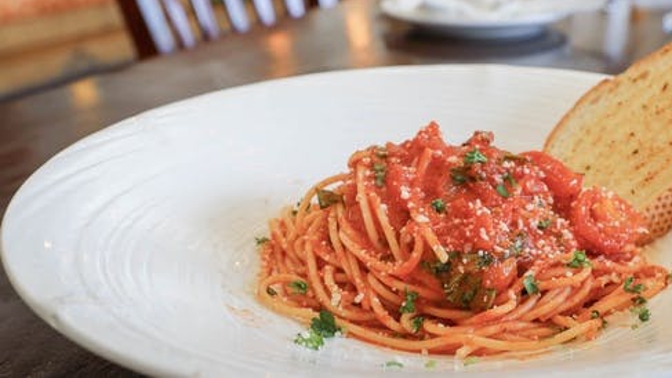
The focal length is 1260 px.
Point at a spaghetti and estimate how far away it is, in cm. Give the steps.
Location: (456, 250)
Edges: (260, 247), (665, 272)
Size in pixels = √((665 - 260)² + (272 - 247)²) = 406 px
Physical size ≈ 13.6 cm
Depth = focal length · physical size / size in pixels = 1260 · 13.6 / 406 = 42.2 cm
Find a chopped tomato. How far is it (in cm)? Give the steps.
Location: (606, 222)
Edges: (576, 200), (634, 244)
Size in pixels = √((634 - 576)² + (244 - 200)²) = 73 px
Physical size ≈ 2.5 cm
Depth = focal length · physical size / size in pixels = 1260 · 2.5 / 73 = 43.2 cm
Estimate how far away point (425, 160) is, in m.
0.431
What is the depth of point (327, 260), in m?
0.436
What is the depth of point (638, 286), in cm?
41.4
